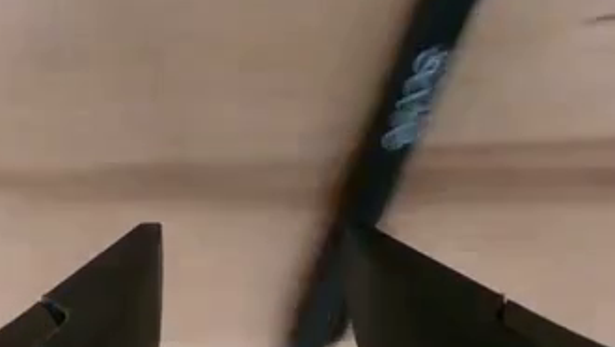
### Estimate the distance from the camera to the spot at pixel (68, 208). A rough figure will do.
It's 13 centimeters away.

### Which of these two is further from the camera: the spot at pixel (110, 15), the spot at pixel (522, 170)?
Farther: the spot at pixel (522, 170)

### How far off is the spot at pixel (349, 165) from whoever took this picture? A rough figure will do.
Around 13 centimeters.

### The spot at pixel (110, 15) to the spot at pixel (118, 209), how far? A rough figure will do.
Close to 4 centimeters.

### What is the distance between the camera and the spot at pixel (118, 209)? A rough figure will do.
13 centimeters.

